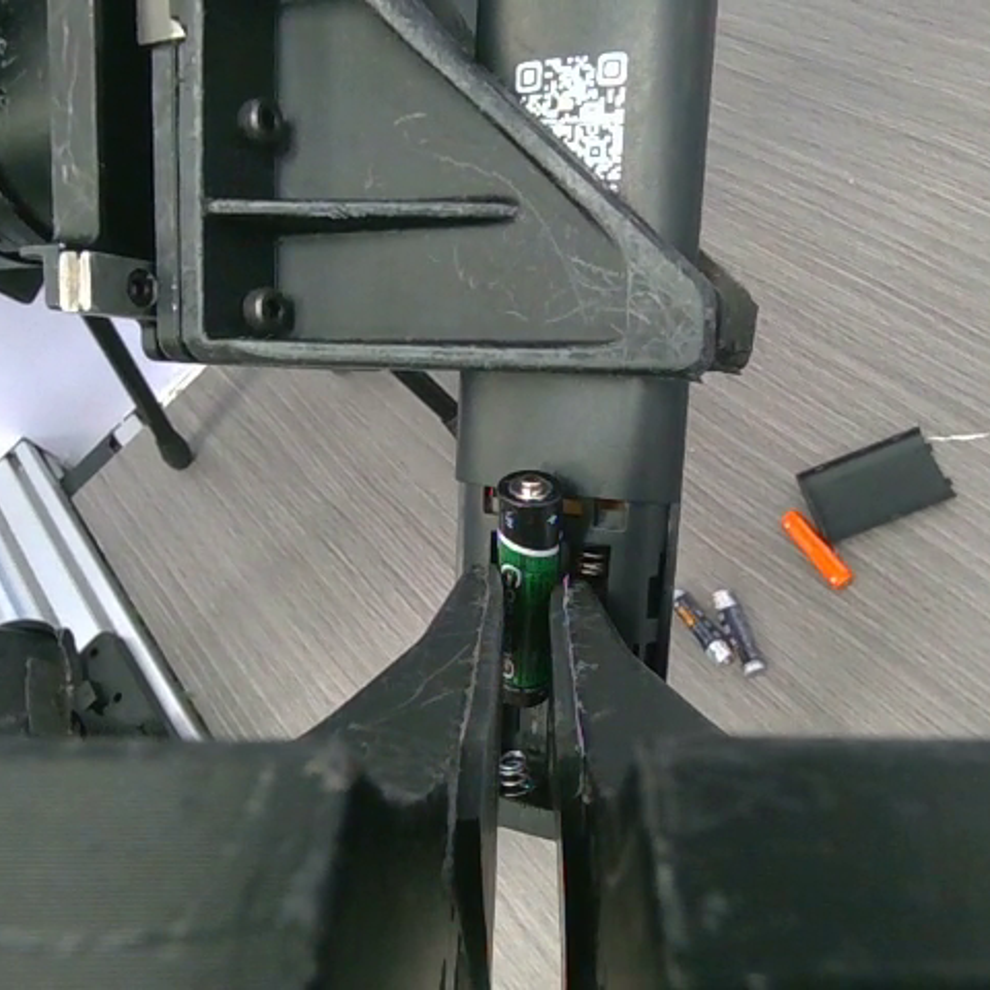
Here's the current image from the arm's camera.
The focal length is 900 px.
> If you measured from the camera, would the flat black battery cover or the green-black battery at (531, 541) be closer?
the green-black battery
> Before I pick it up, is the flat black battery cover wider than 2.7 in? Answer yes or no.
no
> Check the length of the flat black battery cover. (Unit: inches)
about 2.5 in
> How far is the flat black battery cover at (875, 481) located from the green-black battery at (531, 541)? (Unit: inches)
about 12.7 in
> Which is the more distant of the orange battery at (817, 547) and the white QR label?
the orange battery
